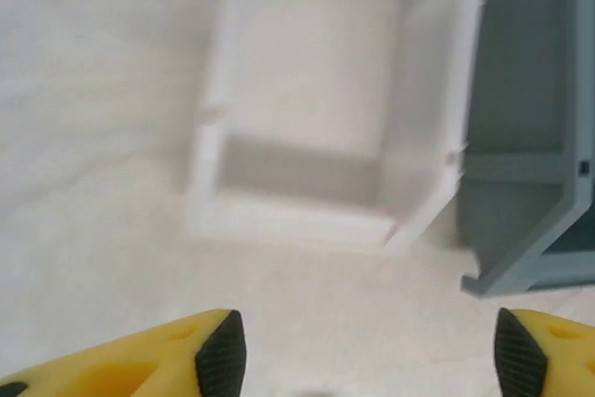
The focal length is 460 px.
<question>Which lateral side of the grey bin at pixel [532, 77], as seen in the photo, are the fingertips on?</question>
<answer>left</answer>
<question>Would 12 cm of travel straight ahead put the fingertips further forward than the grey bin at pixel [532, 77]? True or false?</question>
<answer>false</answer>
